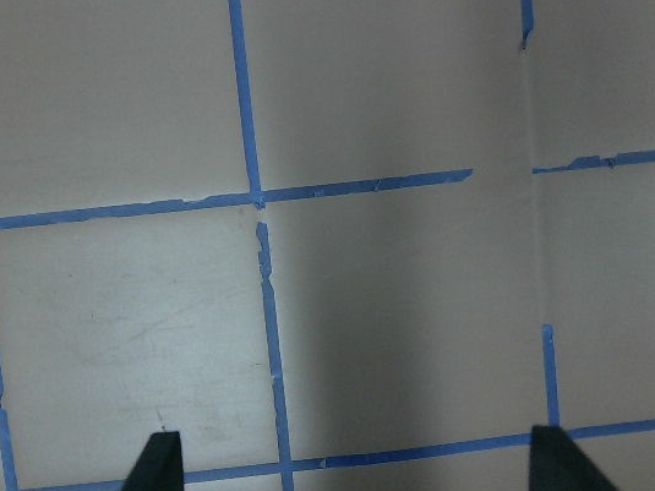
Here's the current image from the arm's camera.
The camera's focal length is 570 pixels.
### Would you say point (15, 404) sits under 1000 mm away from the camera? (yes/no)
Yes

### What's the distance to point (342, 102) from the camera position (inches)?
That's 18.8 in.

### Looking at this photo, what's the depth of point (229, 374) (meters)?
About 0.493 m.

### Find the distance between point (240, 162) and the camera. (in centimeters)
It's about 47.7 cm away.

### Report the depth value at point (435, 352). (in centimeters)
That's 50.2 cm.

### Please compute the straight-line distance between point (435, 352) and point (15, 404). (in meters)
Close to 0.367 m.

